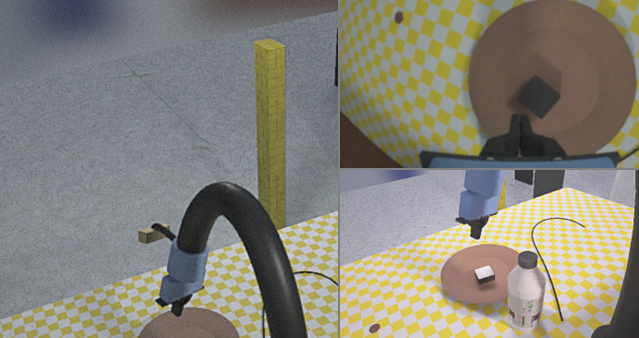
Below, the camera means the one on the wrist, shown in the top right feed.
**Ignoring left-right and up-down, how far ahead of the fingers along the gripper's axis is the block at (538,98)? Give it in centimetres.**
Roughly 9.1 centimetres ahead of the tips.

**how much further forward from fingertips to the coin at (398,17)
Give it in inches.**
I'd say 7.1 inches.

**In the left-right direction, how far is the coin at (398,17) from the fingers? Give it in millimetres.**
It comes to 189 millimetres left.

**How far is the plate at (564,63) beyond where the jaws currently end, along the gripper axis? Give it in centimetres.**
Approx. 10.7 centimetres.

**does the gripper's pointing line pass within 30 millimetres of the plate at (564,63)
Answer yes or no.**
No.

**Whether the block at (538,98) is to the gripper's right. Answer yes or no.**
Yes.

